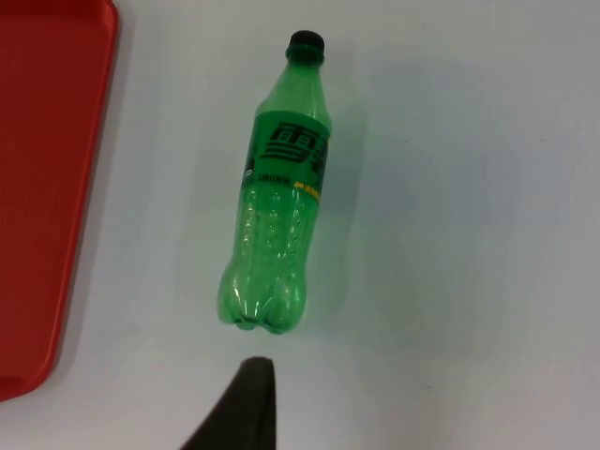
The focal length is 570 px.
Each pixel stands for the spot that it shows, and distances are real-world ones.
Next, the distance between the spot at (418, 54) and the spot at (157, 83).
9.1 inches
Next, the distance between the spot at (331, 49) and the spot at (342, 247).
7.3 inches
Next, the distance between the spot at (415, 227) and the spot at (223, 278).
6.2 inches
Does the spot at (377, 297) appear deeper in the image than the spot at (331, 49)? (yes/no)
No
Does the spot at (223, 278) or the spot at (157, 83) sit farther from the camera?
The spot at (157, 83)
